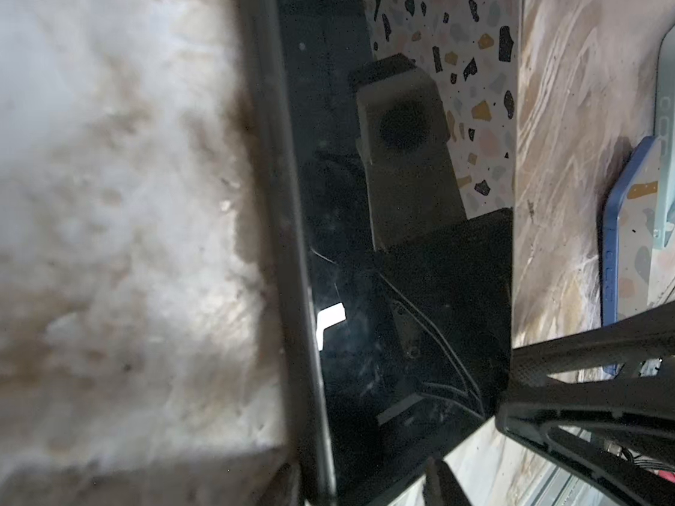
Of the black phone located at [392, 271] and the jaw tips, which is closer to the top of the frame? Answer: The black phone located at [392, 271].
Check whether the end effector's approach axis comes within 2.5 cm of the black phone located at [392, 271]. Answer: No.
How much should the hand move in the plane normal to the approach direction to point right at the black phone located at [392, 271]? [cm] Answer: right by 0.7, then up by 4.4
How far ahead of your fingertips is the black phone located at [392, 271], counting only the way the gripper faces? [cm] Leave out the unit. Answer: 2.0
